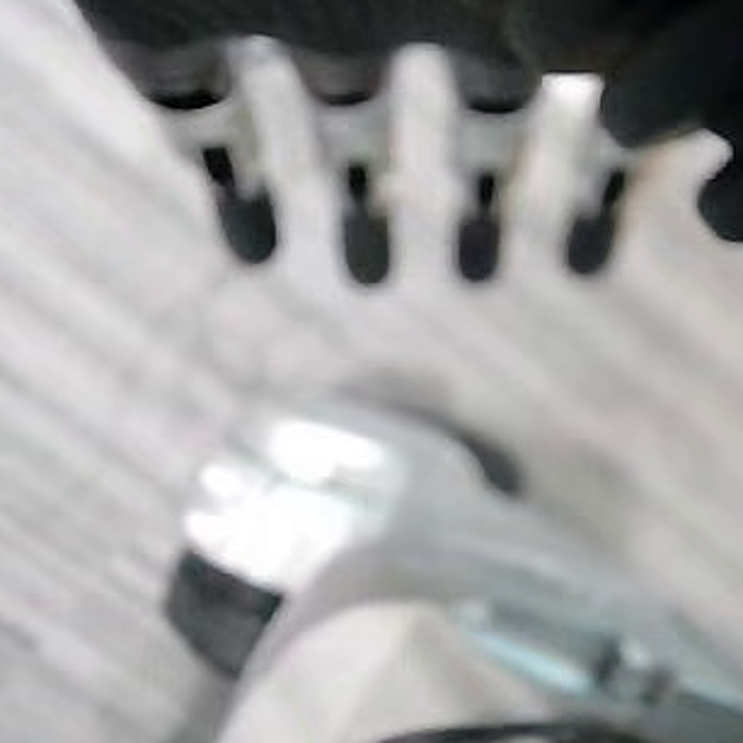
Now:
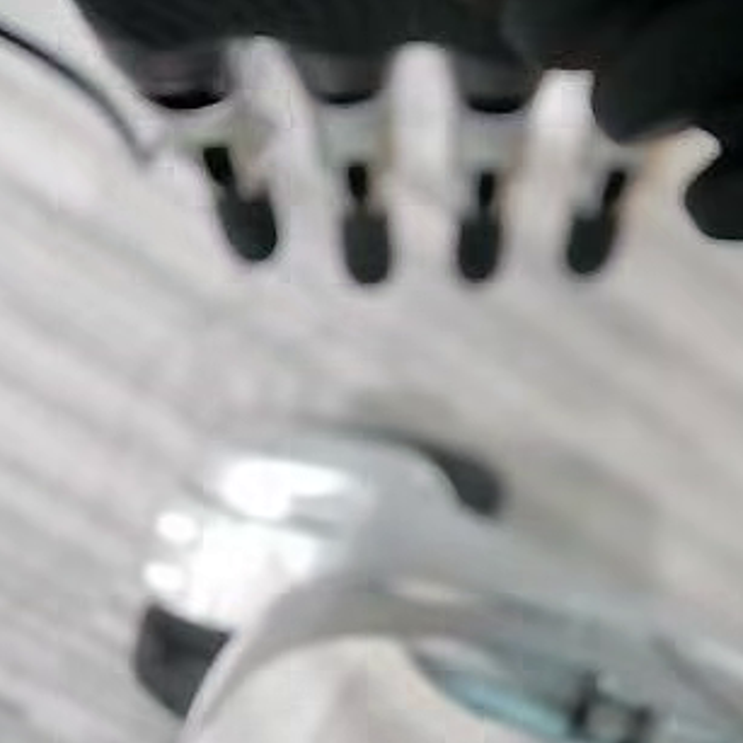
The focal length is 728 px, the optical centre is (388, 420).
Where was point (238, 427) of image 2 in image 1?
[268, 390]
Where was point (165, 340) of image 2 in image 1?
[206, 297]
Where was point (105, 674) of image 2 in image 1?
[119, 614]
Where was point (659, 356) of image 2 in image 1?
[687, 363]
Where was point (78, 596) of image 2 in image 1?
[98, 539]
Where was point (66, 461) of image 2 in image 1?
[99, 406]
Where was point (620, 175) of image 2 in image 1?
on the gripper
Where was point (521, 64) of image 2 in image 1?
on the gripper
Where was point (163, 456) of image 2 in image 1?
[193, 411]
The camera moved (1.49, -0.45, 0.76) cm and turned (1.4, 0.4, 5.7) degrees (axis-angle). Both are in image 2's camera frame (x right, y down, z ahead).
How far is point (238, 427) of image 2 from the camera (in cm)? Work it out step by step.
Match in image 1: (268, 390)
Lens distortion: small
Corrected for the turn = (268, 390) rotated by (-1.4, -0.4, -5.7) degrees = (261, 420)
Parallax in x = 261 - 238 = 23 px
Pixels from centre = 261 - 388 = -127 px
Depth = (focal length * move right - pixels from centre * move ahead) / parallax = (728 * 1.49 - (-127) * 0.76) / 23 = (1084.72 - (-96.52)) / 23 = 1181.24 / 23 = 51.4 cm
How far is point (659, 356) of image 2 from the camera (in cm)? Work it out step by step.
Match in image 1: (687, 363)
Lens distortion: small
Corrected for the turn = (687, 363) rotated by (-1.4, -0.4, -5.7) degrees = (674, 352)
Parallax in x = 674 - 659 = 15 px
Pixels from centre = 674 - 388 = 286 px
Depth = (focal length * move right - pixels from centre * move ahead) / parallax = (728 * 1.49 - 286 * 0.76) / 15 = (1084.72 - 217.36) / 15 = 867.36 / 15 = 57.8 cm
